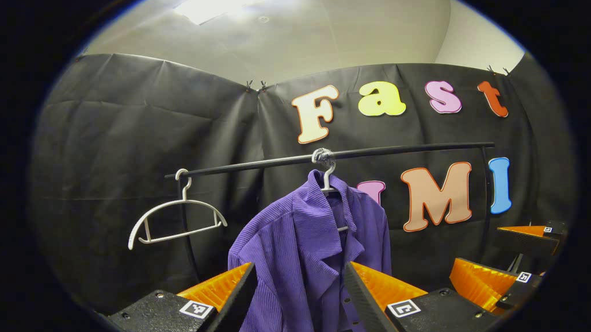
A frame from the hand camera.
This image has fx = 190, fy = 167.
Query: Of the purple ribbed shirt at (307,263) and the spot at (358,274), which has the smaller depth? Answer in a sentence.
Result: The spot at (358,274) is in front.
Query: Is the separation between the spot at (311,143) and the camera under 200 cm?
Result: Yes
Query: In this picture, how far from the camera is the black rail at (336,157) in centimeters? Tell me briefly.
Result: 35.3 cm from the camera.
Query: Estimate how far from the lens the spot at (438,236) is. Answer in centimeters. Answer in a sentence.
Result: That's 54.0 cm.
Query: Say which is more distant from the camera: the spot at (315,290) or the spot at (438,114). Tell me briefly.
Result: The spot at (438,114), by depth.
